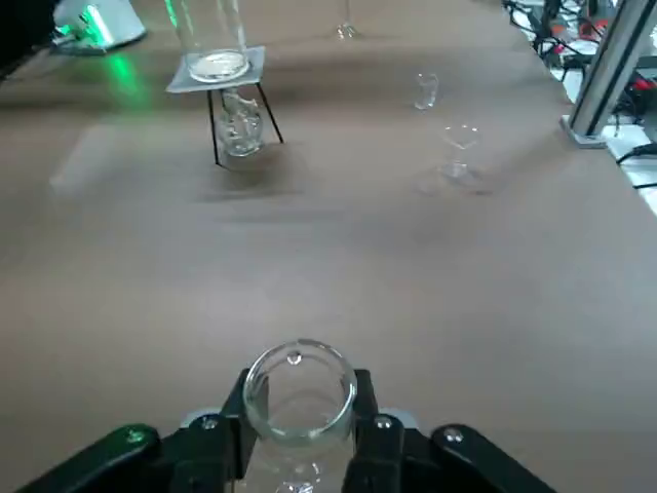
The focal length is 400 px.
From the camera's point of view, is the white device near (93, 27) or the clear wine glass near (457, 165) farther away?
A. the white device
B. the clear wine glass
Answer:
A
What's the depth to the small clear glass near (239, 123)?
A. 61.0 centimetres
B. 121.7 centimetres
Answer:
A
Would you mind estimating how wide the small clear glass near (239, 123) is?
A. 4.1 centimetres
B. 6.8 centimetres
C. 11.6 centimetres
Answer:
B
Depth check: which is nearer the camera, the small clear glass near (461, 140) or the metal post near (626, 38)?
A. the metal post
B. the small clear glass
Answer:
A
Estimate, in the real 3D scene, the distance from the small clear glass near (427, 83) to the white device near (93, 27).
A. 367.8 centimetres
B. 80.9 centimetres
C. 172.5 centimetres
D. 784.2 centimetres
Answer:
B
